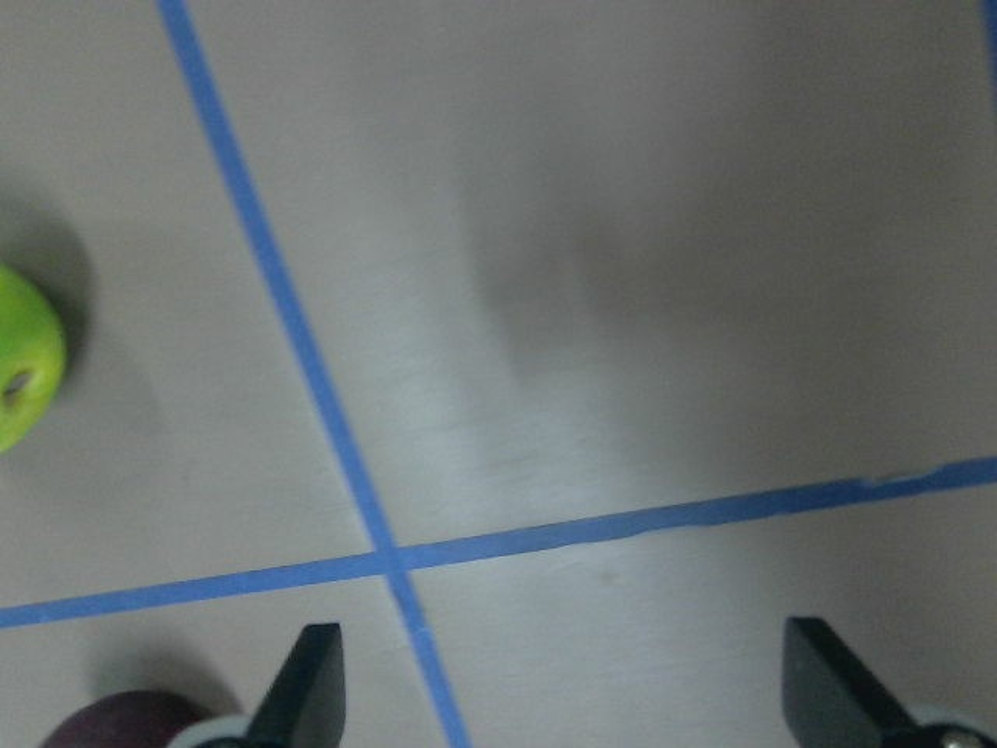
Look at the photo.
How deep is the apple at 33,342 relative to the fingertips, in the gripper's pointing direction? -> About 10.5cm along the axis.
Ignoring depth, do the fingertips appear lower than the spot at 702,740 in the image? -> No.
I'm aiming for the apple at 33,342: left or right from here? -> My answer: left.
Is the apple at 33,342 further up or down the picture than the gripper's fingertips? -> In the picture, the apple at 33,342 appears further up.
